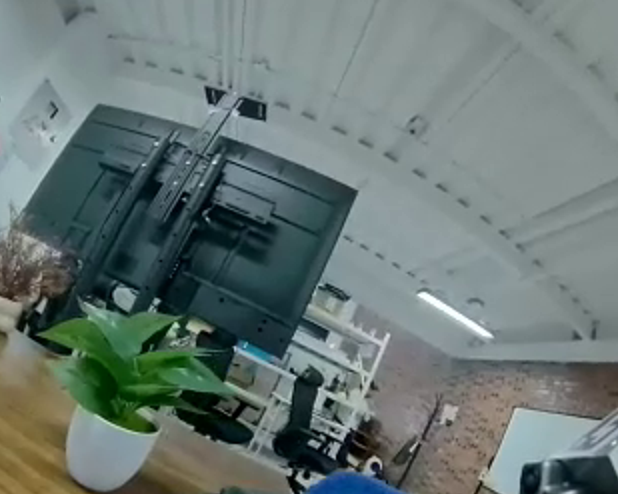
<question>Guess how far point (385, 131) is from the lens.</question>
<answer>Estimated at 264.4 cm.</answer>
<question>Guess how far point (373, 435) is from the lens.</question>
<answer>Estimated at 425.1 cm.</answer>
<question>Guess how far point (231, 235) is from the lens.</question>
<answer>Estimated at 105.1 cm.</answer>
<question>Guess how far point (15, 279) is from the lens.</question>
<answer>Estimated at 47.4 cm.</answer>
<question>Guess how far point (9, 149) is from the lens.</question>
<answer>Estimated at 127.8 cm.</answer>
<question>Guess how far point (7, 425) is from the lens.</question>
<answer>Estimated at 18.8 cm.</answer>
